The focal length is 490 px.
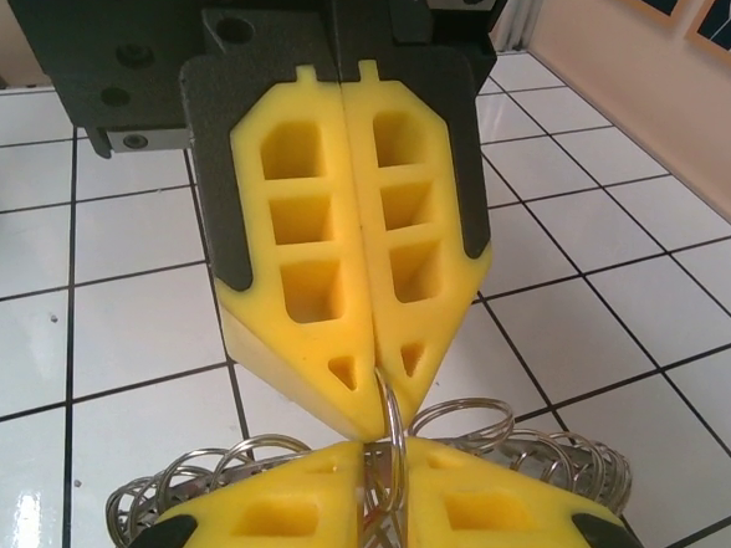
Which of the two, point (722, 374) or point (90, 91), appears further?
point (722, 374)

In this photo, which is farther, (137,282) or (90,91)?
(137,282)

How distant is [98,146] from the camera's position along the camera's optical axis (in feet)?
0.41

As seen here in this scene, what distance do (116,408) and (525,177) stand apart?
1.399 ft

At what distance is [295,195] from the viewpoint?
0.08 metres

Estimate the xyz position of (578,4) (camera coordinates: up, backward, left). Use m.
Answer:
(0.368, -0.668, -0.291)

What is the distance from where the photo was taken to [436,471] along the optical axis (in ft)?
0.24

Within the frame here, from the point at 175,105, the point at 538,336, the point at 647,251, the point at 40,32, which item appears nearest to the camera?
the point at 40,32

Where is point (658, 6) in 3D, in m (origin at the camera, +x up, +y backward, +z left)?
(0.308, -0.562, -0.337)

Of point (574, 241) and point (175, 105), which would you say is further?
point (574, 241)

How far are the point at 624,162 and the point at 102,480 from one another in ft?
1.88

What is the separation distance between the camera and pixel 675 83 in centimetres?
55.8

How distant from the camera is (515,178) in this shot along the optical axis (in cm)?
51.0

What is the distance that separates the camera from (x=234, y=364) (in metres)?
0.34

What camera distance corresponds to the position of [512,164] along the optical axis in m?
0.53

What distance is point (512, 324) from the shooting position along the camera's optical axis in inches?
14.90

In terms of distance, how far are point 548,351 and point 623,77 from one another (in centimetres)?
44.5

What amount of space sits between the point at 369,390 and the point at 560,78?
2.357 ft

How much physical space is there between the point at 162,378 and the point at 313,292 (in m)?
0.27

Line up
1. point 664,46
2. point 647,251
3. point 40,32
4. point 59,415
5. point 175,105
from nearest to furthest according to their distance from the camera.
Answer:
1. point 40,32
2. point 175,105
3. point 59,415
4. point 647,251
5. point 664,46

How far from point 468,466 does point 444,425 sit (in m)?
0.25

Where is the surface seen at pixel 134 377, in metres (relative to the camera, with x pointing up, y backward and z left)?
(-0.068, -0.322, 0.152)

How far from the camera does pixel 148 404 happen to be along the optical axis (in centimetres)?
31.1
